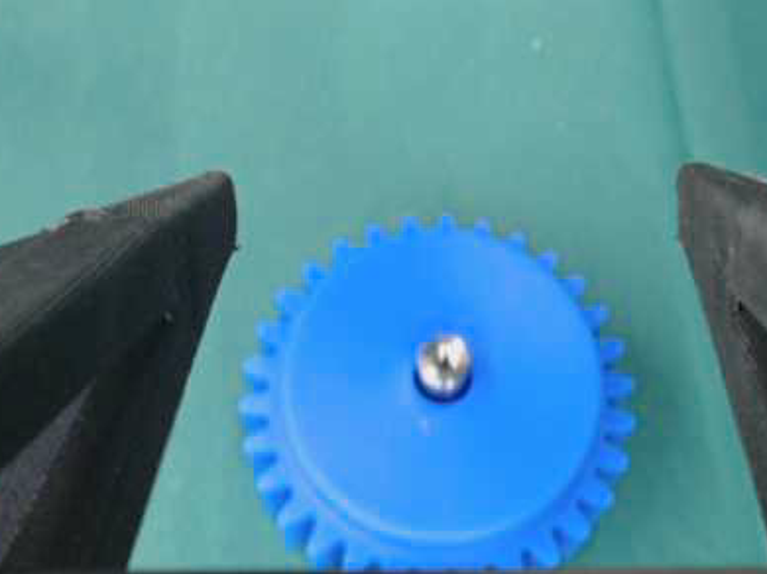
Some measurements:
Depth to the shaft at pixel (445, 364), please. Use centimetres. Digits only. 28.0
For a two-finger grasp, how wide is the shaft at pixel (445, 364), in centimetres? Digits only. 1.1
